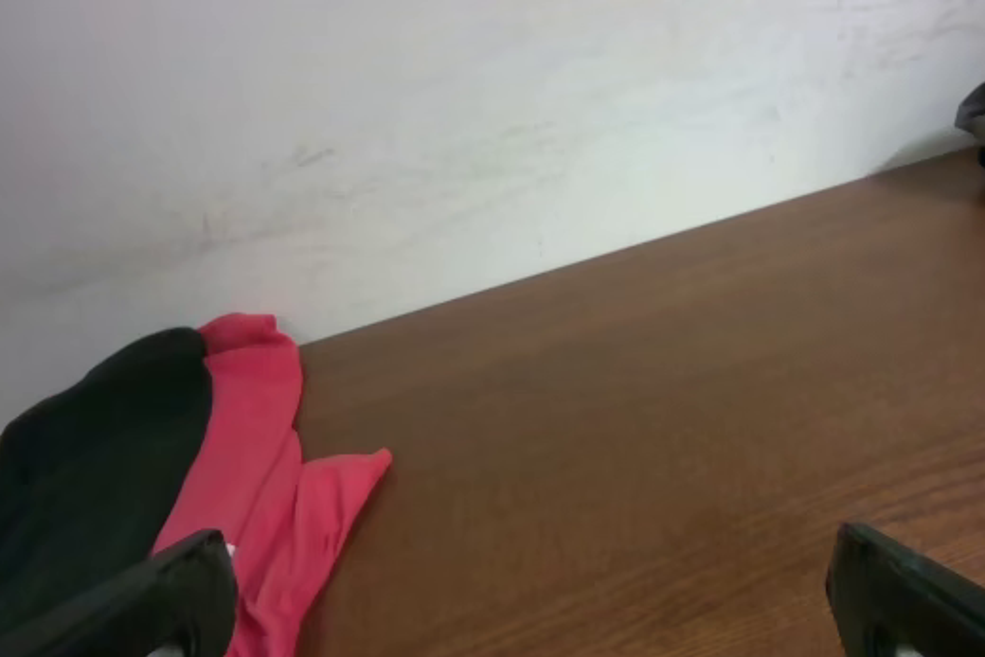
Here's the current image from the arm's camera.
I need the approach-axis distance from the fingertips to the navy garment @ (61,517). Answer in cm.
Approx. 23.1 centimetres.

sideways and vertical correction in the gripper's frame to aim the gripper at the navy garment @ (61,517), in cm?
30.7 centimetres to the left, 20.3 centimetres down.

